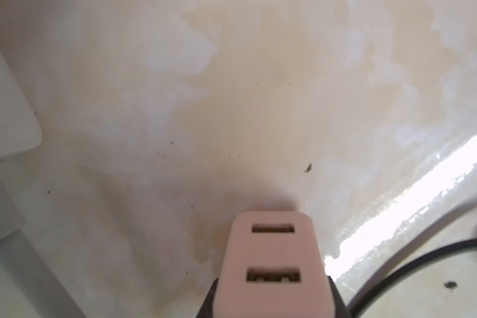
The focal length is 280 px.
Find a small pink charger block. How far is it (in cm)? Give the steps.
Pixel: (274, 300)
Edge pixels: (213, 304), (334, 304)
Apparent size = 334 - 213 = 121 px
True size ≈ 2.6 cm
Distance = focal length · true size / apparent size = 280 · 2.6 / 121 = 6.0 cm
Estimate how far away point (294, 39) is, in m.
0.09
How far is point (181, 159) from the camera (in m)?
0.09
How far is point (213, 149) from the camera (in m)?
0.09
